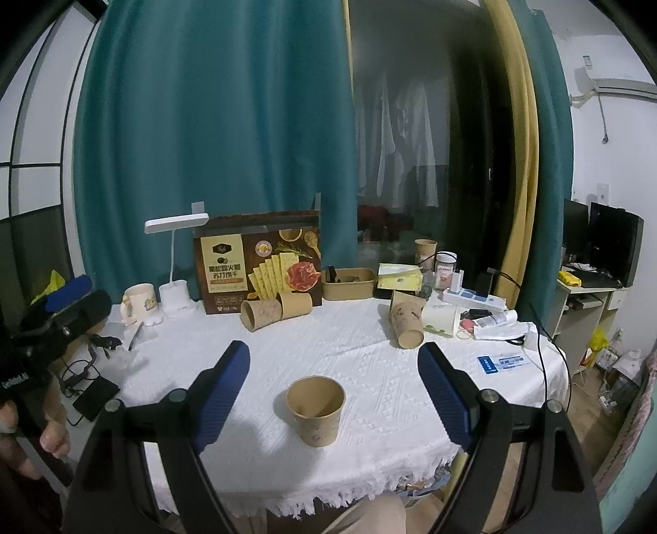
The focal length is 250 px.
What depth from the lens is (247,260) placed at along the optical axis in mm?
621

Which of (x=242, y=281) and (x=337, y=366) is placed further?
(x=242, y=281)

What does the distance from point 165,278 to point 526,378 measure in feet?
3.272

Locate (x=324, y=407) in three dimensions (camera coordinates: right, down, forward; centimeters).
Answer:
(-1.2, 19.1, 32.7)

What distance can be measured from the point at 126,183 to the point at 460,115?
60.92 inches

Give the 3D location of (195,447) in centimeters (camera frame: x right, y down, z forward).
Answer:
(-4.1, 5.1, 5.4)

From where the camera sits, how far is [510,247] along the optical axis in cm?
87.3

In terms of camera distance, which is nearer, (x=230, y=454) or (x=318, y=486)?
(x=318, y=486)

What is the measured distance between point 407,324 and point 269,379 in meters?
0.290

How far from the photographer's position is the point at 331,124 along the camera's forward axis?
0.600m

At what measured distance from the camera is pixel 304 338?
1.823 ft

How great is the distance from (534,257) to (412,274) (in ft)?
2.336

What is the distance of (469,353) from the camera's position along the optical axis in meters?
0.460

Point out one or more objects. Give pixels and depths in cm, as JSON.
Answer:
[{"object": "upright paper cup", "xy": [316, 411], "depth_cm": 32.6}, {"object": "cracker box", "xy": [259, 261], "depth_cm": 62.9}, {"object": "tipped cup", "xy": [407, 325], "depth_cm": 49.0}]

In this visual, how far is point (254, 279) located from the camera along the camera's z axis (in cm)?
64.2

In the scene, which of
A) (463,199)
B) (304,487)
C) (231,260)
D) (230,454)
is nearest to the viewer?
(304,487)

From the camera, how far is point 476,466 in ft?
0.142

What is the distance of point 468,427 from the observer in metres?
0.061
